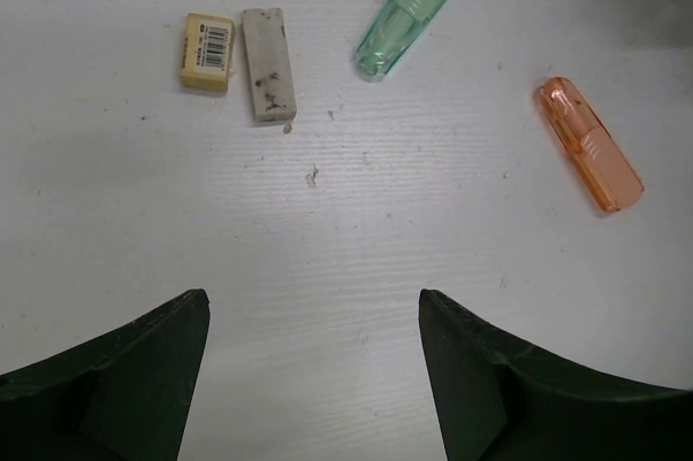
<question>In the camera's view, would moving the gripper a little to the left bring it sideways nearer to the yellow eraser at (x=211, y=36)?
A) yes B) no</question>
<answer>A</answer>
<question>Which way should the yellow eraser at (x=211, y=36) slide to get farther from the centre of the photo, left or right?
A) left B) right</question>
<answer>A</answer>
